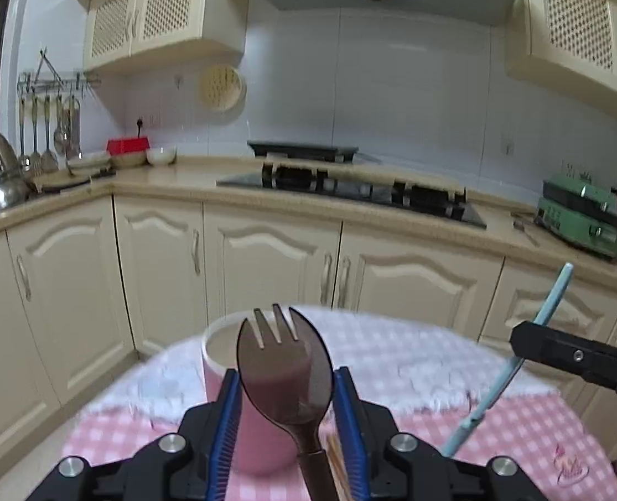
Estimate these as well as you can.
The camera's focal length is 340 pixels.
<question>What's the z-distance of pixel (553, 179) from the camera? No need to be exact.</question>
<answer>0.90 m</answer>
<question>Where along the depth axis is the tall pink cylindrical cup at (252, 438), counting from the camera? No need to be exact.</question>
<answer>0.21 m</answer>
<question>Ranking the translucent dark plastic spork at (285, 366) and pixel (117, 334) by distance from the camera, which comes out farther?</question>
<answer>Pixel (117, 334)</answer>
